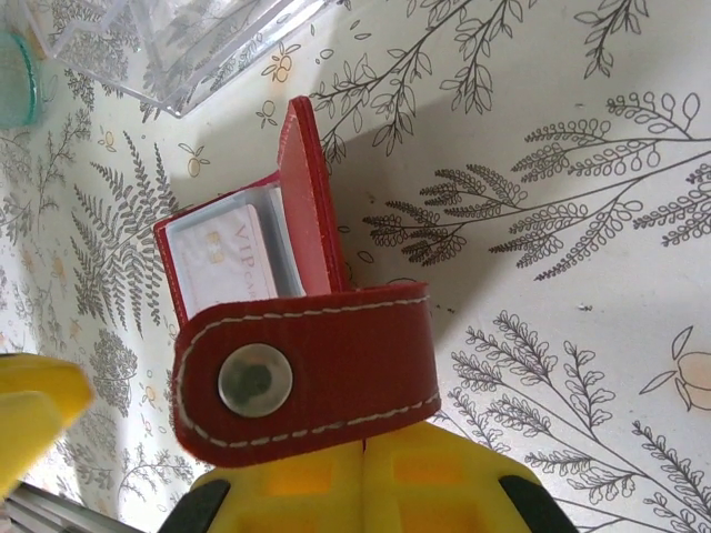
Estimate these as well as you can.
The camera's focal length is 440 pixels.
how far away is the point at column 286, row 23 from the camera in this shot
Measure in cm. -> 14.0 cm or so.
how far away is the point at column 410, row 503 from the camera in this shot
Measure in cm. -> 5.8 cm or so.
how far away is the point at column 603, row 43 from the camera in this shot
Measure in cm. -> 9.4 cm or so.
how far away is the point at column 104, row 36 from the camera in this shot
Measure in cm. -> 20.8 cm or so.
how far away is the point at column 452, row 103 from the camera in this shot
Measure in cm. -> 11.6 cm or so.
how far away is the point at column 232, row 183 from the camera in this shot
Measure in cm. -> 17.4 cm or so.
